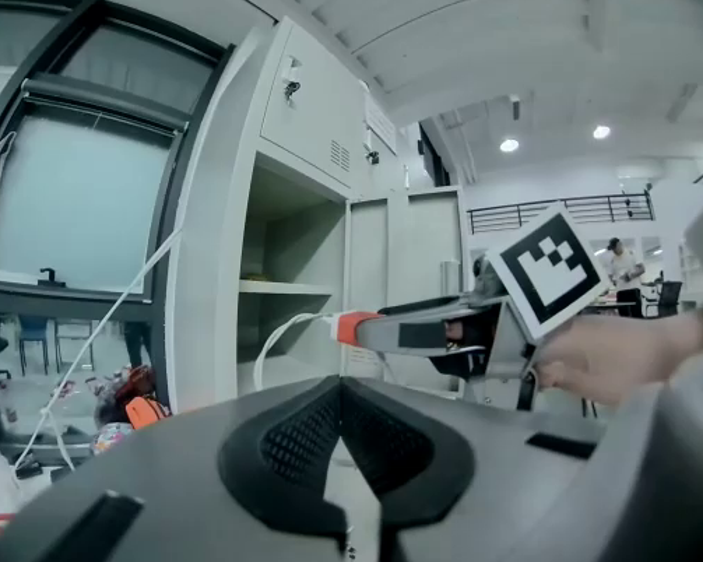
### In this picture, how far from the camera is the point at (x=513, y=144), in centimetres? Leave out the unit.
412.9

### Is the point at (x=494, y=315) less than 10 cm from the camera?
Nope.

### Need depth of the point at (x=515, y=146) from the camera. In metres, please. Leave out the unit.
4.128

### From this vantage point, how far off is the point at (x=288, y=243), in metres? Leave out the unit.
0.651

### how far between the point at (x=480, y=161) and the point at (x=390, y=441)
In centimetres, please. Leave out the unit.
717.7

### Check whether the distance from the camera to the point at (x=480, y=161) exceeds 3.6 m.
Yep.

